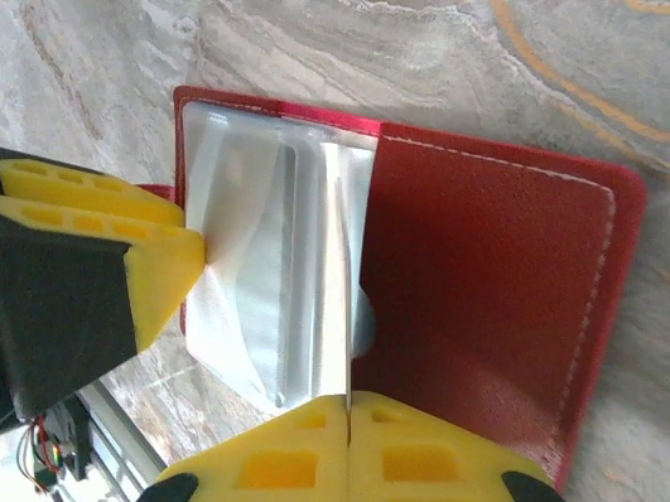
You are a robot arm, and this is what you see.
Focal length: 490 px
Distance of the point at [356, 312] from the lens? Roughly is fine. 13 centimeters
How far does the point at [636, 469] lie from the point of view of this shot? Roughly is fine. 10 centimeters
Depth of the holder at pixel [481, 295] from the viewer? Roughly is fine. 11 centimeters
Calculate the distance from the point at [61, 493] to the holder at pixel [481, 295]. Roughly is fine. 51 centimeters
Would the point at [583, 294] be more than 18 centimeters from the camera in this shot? no
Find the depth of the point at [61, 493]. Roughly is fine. 46 centimeters
